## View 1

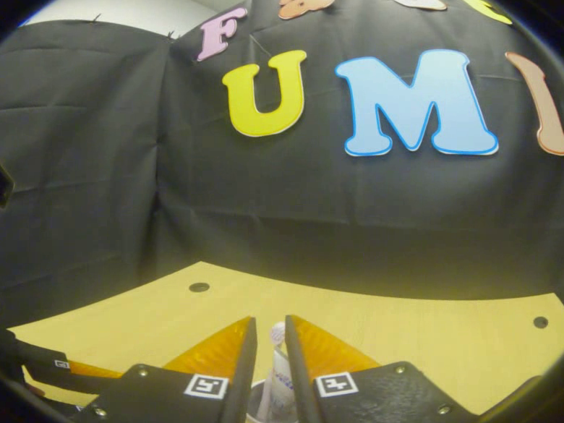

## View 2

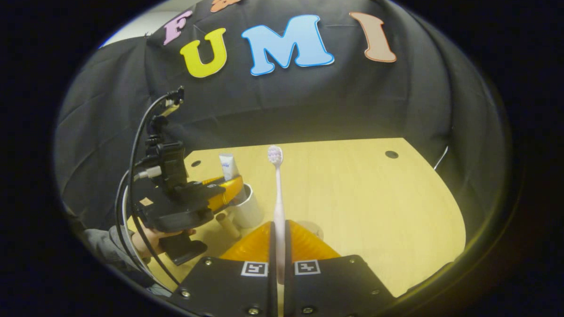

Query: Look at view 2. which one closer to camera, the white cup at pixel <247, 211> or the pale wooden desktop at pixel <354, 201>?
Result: the white cup
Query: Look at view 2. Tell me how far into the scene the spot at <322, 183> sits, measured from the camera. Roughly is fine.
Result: roughly 17 inches
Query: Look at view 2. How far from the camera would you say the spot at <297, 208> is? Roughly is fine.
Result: roughly 14 inches
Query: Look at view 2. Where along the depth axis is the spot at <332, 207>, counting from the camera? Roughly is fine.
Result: roughly 14 inches
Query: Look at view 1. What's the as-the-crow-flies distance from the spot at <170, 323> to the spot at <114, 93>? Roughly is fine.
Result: roughly 41 inches
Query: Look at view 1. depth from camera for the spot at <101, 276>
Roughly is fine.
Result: roughly 27 inches
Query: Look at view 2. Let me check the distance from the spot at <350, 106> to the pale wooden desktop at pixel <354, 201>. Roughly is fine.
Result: roughly 17 inches
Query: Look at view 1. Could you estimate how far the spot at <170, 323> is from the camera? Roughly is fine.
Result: roughly 15 inches
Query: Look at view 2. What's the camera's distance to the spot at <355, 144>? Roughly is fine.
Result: roughly 24 inches
